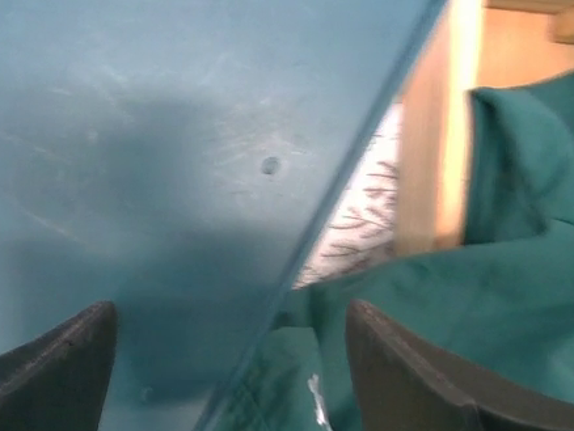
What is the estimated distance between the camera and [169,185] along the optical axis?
0.149 metres

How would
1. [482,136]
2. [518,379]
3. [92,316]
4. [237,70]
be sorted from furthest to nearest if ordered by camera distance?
1. [482,136]
2. [518,379]
3. [237,70]
4. [92,316]

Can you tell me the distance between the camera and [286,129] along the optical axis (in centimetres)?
15.5

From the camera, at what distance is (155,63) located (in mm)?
145

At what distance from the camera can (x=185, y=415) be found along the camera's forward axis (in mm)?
155

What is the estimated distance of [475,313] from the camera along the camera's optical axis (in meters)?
0.256

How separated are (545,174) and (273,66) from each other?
6.55 inches

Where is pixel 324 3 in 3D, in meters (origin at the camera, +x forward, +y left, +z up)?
(0.154, -0.010, 0.061)

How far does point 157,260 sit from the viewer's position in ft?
0.491

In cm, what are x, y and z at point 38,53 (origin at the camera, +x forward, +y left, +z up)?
(13.6, 6.8, 4.4)

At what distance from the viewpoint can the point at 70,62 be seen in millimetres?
139

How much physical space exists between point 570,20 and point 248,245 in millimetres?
286

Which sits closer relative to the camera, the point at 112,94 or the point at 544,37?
the point at 112,94

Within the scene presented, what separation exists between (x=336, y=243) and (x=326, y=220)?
0.178 metres

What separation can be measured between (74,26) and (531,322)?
222mm

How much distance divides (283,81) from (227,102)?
1.8cm

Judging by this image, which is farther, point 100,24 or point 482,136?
point 482,136

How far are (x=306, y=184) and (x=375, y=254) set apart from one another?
19.8cm

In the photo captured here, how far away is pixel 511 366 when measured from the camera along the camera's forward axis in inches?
9.05

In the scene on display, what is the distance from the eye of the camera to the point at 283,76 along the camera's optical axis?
0.154 metres

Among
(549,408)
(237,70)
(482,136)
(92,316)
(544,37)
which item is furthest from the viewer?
(544,37)

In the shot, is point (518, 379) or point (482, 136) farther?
point (482, 136)

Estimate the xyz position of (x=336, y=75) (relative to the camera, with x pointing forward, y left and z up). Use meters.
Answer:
(0.157, -0.014, 0.041)
